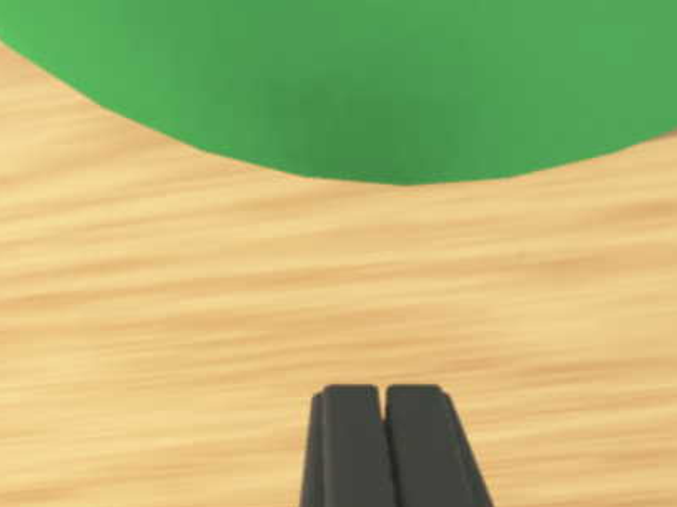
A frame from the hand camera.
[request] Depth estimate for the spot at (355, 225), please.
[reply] Measured from the camera, the spot at (355, 225) is 16 centimetres away.
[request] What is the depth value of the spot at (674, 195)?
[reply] Looking through the camera, the spot at (674, 195) is about 16 centimetres away.
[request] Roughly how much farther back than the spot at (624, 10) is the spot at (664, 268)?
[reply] Seen from the camera, the spot at (664, 268) lies further off than the spot at (624, 10) by about 3 centimetres.
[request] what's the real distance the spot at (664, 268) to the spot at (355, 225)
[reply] The spot at (664, 268) and the spot at (355, 225) are 7 centimetres apart.
